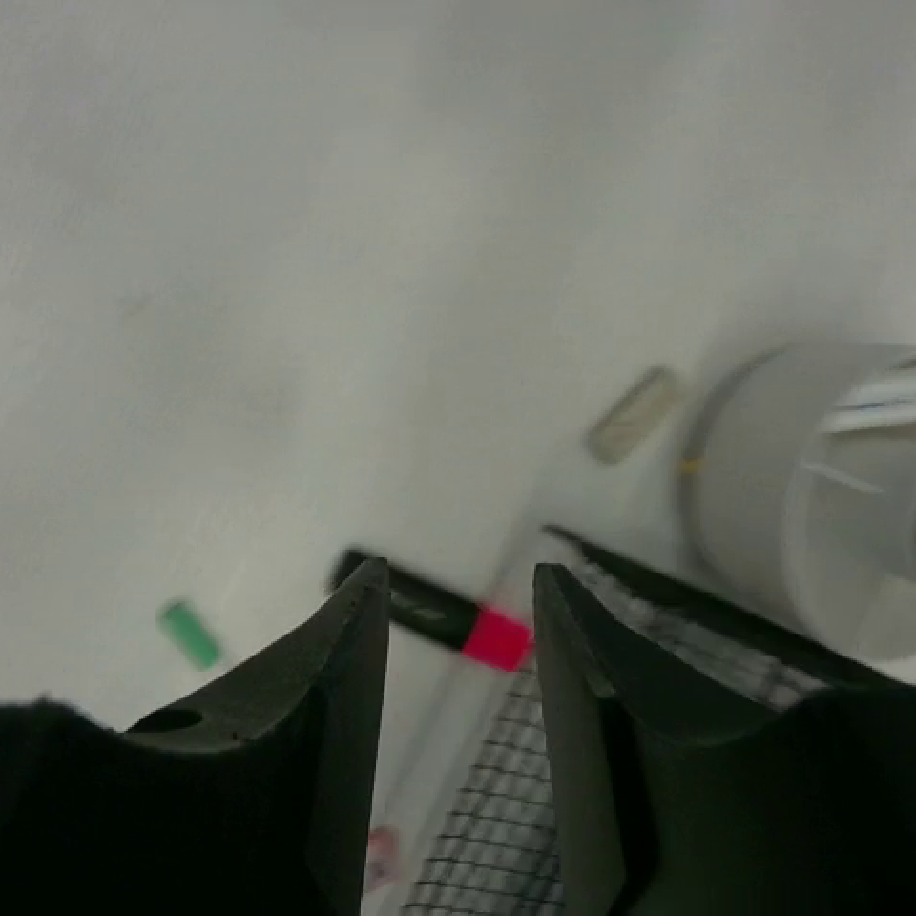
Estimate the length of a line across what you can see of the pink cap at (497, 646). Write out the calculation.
Actual size ≈ 2.5 cm
Edges: (489, 664), (510, 619)
Size in pixels = sqrt((510 - 489)^2 + (664 - 619)^2) = 50 px
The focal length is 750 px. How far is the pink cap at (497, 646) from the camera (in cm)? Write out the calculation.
Distance from the camera = focal length * actual size / size in pixels = 750 * 2.5 / 50 = 37.5 cm
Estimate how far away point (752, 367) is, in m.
0.38
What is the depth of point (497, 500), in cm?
35.8
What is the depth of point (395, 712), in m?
0.37
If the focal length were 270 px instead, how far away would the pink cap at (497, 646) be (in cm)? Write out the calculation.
Distance from the camera = focal length * actual size / size in pixels = 270 * 2.5 / 50 = 13.5 cm
